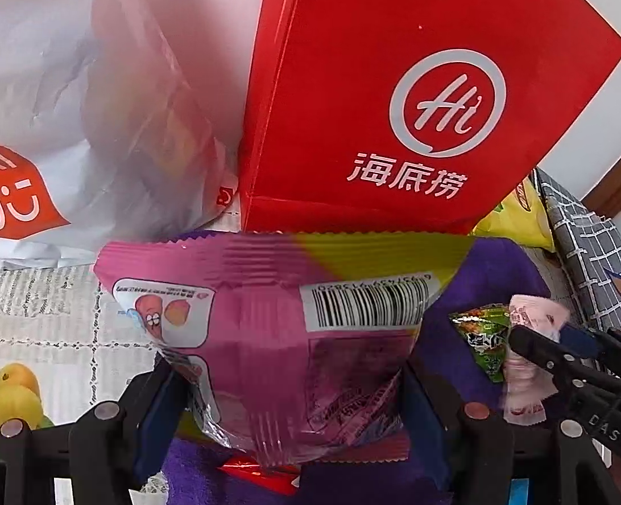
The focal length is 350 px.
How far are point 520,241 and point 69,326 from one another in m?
0.462

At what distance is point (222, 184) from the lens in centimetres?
30.0

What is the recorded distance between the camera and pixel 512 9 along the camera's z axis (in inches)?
5.30

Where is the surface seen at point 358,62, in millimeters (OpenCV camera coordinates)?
(27, -101, 167)

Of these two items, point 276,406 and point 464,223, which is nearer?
point 276,406

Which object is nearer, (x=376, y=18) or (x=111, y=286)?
(x=111, y=286)

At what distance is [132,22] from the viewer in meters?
0.127

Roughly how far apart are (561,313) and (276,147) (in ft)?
0.762

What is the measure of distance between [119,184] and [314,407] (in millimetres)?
150

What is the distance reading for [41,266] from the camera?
21.1 centimetres

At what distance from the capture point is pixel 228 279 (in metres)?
0.086

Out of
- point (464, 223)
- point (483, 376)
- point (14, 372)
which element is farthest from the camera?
point (464, 223)

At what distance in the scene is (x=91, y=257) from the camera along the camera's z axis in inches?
8.40

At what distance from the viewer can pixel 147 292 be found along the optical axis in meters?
0.082

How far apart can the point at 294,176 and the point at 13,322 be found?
0.774 feet

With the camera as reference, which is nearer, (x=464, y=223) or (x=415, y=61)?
(x=415, y=61)

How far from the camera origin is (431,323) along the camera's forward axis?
0.284m

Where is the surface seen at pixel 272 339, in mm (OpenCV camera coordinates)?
(-9, 20, 78)

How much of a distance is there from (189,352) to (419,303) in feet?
0.198

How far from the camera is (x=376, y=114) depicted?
0.199m

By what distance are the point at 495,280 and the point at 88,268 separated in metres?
0.377

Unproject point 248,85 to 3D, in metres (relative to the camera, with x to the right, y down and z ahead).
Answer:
(-0.052, -0.144, 0.273)

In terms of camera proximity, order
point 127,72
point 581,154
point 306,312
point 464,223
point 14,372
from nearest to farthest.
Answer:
point 306,312
point 127,72
point 14,372
point 464,223
point 581,154
